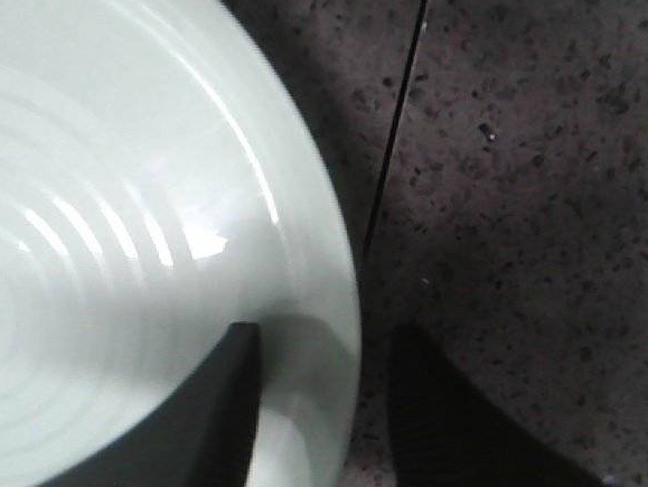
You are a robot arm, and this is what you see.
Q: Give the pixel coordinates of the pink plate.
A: No pink plate visible
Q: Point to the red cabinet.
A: Red cabinet not found
